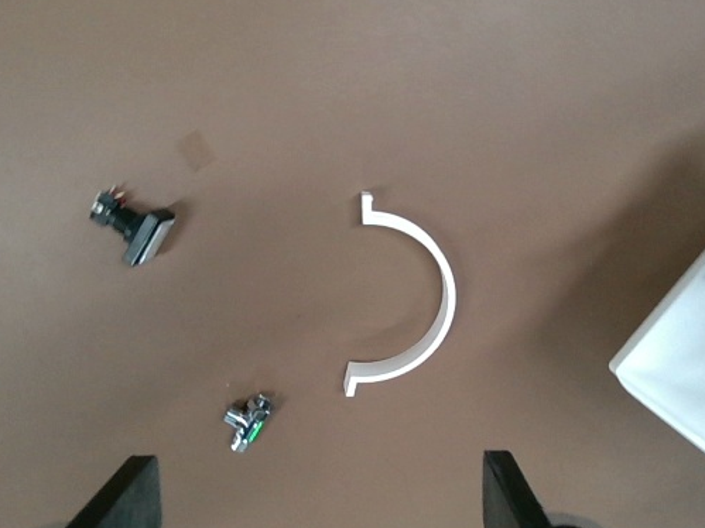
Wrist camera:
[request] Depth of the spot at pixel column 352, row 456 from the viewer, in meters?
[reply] 0.562 m
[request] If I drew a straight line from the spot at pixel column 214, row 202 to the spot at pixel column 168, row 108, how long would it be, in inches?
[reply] 3.4 in
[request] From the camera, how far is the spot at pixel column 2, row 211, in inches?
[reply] 18.8 in
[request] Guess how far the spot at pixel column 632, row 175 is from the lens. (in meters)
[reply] 0.490 m
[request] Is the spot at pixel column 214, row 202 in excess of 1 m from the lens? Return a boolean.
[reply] false
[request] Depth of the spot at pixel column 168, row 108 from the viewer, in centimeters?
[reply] 45.9 cm
